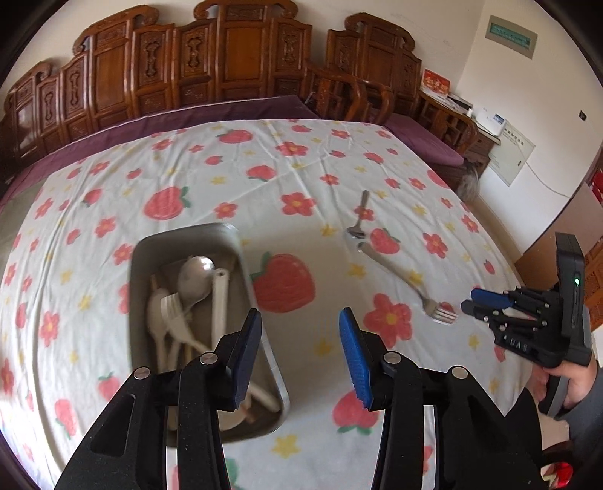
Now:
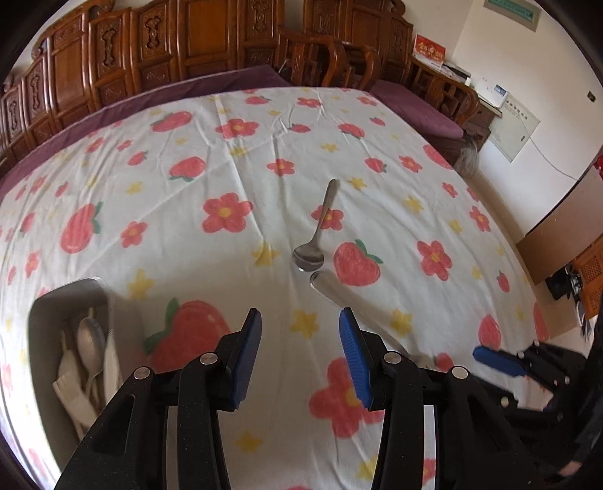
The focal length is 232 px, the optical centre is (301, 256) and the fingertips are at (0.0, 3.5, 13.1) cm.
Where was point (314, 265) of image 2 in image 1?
[359, 239]
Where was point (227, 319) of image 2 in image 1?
[307, 266]
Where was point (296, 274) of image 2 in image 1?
[348, 243]
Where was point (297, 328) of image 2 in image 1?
[352, 273]
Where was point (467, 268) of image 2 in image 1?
[459, 253]
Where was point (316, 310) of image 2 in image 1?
[363, 264]
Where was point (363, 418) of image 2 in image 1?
[399, 335]
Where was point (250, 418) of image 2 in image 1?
[325, 329]
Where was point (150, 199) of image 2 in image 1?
[236, 189]
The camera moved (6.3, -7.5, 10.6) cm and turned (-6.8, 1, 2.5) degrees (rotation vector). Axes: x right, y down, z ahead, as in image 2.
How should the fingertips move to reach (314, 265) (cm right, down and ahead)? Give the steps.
Match in image 1: (359, 239)
Lens distortion: small
Without the rotation = (359, 239) rotated by (6.8, -1, -2.5) degrees = (354, 209)
Shift in y = 209 - 265 = -56 px
Pixels from centre = 209 - 256 = -47 px
Depth = (focal length * move down - pixels from centre * move ahead) / shift = (232 * (-7.5) - (-47) * 10.6) / (-56) = (-1740 - (-498.2)) / (-56) = -1241.8 / (-56) = 22.2 cm
Right of the camera = (x - centre x) * depth / focal length = (314 - 301) * 22.2 / 232 = 1.2 cm
Down from the camera = (y - centre y) * depth / focal length = (265 - 256) * 22.2 / 232 = 0.9 cm
Offset = (right, down, depth) - fingertips = (1.2, 0.9, 22.2) - (0.0, 3.5, 13.1) = (1.2, -2.6, 9.1) cm
Between the fingers? no
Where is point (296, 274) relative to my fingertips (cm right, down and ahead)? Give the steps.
Match in image 1: (348, 243)
Lens distortion: small
Without the rotation = (348, 243) rotated by (6.8, -1, -2.5) degrees = (343, 213)
Shift in y = 213 - 274 = -61 px
Pixels from centre = 213 - 256 = -43 px
Depth = (focal length * move down - pixels from centre * move ahead) / shift = (232 * (-7.5) - (-43) * 10.6) / (-61) = (-1740 - (-455.8)) / (-61) = -1284.2 / (-61) = 21.1 cm
Right of the camera = (x - centre x) * depth / focal length = (296 - 301) * 21.1 / 232 = -0.5 cm
Down from the camera = (y - centre y) * depth / focal length = (274 - 256) * 21.1 / 232 = 1.6 cm
Offset = (right, down, depth) - fingertips = (-0.5, 1.6, 21.1) - (0.0, 3.5, 13.1) = (-0.5, -1.9, 8.0) cm
Between the fingers? no
